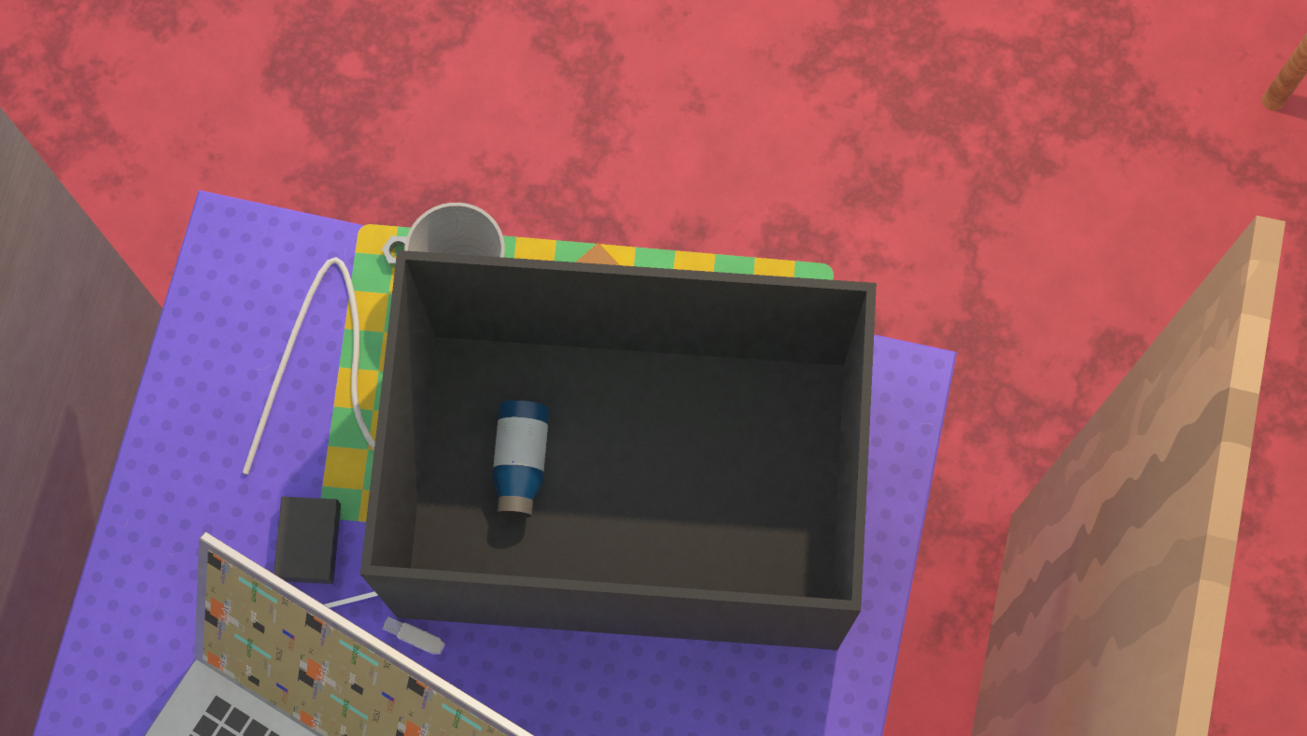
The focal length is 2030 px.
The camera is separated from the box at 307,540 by 1.75 meters.
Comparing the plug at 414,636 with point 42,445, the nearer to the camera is the plug at 414,636.
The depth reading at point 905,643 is 2.36 meters.
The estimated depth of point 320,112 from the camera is 2.55 meters.
